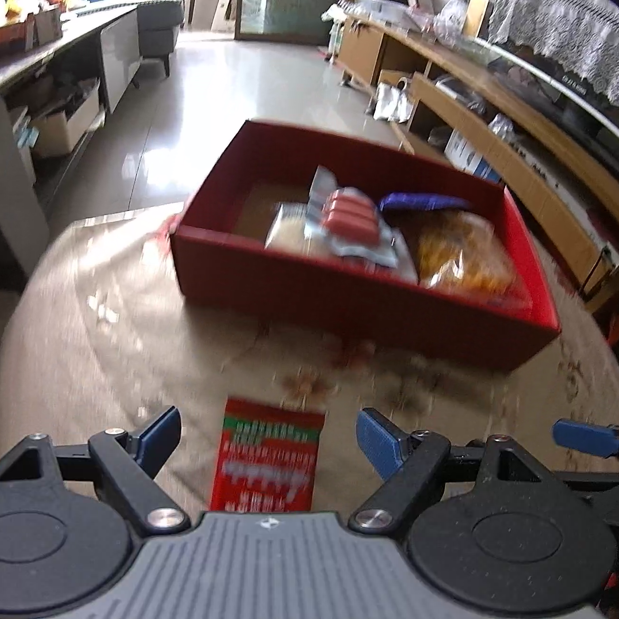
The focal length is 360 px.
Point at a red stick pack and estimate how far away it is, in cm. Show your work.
Location: (269, 445)
Edges: (218, 453), (315, 468)
Size in pixels = sqrt((315 - 218)^2 + (468 - 453)^2) = 98 px
Actual size: about 5.5 cm
Depth = focal length * actual size / size in pixels = 360 * 5.5 / 98 = 20.2 cm
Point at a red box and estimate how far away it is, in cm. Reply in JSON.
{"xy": [224, 267], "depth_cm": 21.0}
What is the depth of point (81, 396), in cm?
20.5
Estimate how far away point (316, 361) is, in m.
0.234
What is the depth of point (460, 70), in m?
0.480
